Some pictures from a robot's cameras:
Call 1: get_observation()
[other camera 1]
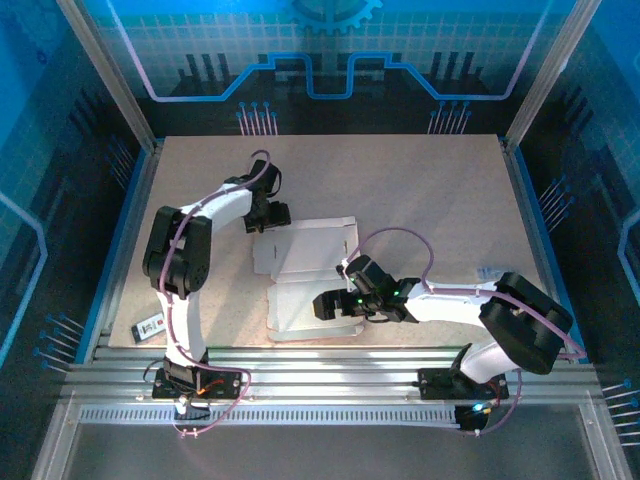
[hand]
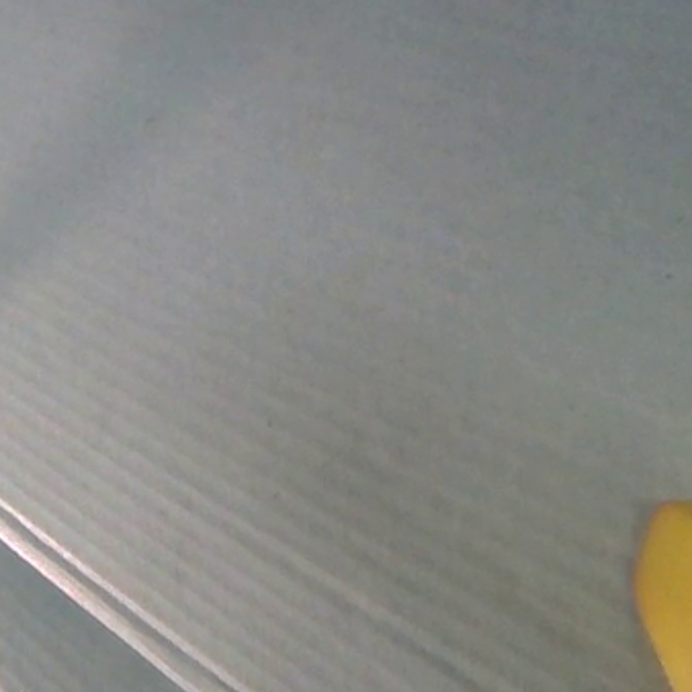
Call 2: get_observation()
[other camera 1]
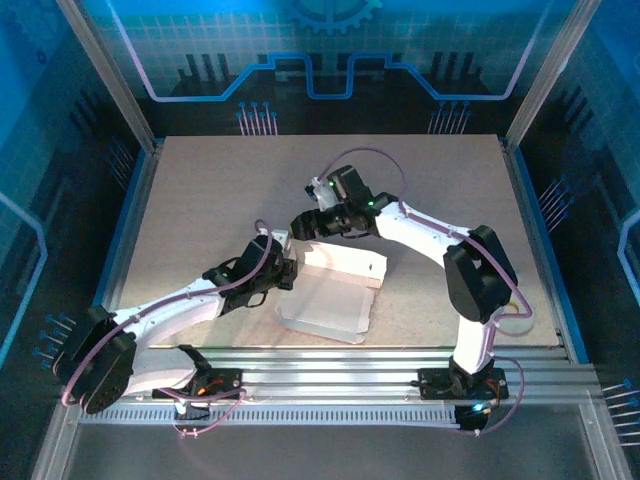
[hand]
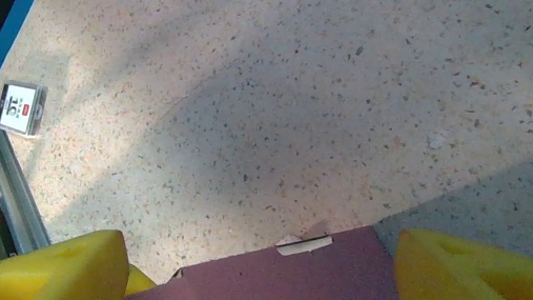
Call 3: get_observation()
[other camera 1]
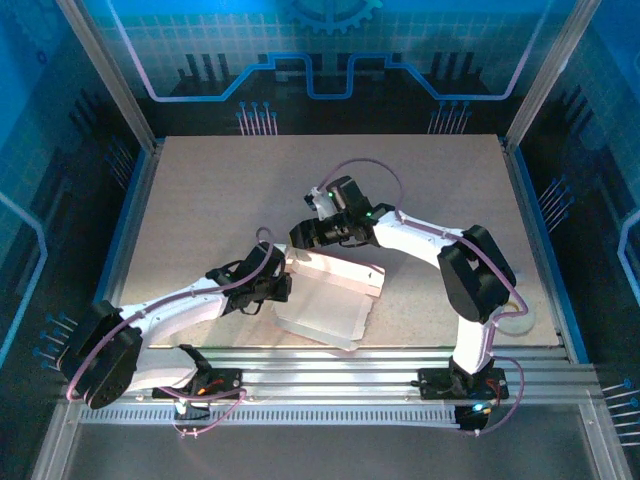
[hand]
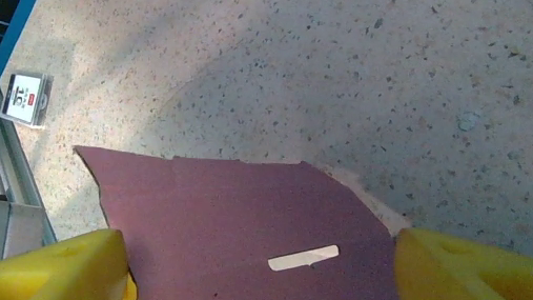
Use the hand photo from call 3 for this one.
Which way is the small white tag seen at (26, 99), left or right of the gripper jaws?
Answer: left
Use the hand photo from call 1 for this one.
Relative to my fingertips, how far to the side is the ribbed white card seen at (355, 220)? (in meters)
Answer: 0.016 right
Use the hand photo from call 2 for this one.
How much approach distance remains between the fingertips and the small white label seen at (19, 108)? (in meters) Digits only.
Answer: 0.318
